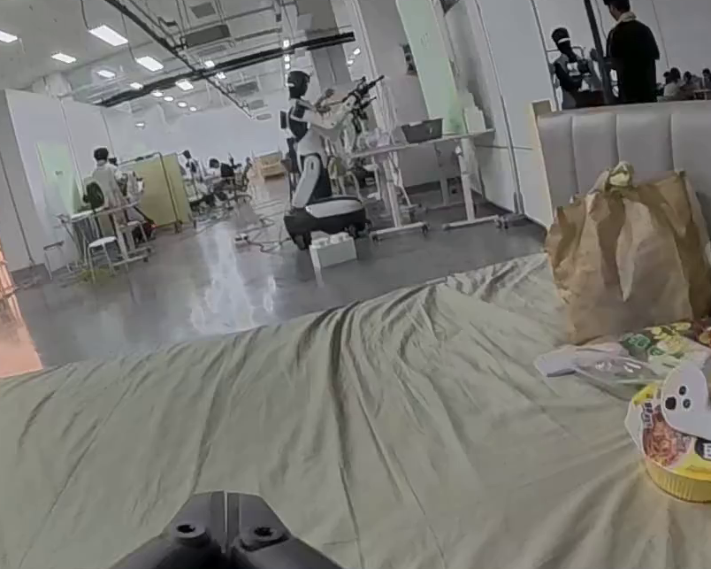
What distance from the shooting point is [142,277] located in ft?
15.808

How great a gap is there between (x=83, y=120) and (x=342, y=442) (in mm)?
7823

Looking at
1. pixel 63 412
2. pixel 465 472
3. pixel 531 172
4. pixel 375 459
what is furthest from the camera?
pixel 531 172

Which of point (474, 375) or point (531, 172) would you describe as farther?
point (531, 172)

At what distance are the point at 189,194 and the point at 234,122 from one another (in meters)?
1.282

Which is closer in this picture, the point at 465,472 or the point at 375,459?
the point at 465,472

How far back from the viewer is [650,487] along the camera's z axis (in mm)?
470

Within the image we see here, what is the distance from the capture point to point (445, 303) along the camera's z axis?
3.643 ft

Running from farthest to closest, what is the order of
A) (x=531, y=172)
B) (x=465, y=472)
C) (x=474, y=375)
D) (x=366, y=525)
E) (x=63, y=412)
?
(x=531, y=172)
(x=63, y=412)
(x=474, y=375)
(x=465, y=472)
(x=366, y=525)

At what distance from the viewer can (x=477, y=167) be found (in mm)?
4478

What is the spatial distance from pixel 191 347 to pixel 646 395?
0.954 meters

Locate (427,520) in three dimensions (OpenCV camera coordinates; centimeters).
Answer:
(8.7, 24.9, 50.4)

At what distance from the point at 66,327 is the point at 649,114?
3.994 m

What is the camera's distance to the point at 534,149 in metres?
3.078

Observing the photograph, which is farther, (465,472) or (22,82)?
(22,82)

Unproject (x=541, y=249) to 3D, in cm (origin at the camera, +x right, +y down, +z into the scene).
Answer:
(114.7, -21.0, 298.2)

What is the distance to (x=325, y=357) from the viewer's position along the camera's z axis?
3.147 feet

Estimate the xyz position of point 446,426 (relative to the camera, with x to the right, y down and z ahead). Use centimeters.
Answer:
(12.9, 18.9, 66.8)

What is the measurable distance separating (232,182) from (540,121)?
20.845 ft

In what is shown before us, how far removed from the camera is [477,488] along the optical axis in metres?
0.540

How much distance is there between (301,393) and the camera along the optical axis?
0.830m

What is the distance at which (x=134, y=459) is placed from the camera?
683 millimetres

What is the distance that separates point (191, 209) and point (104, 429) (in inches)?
261.69
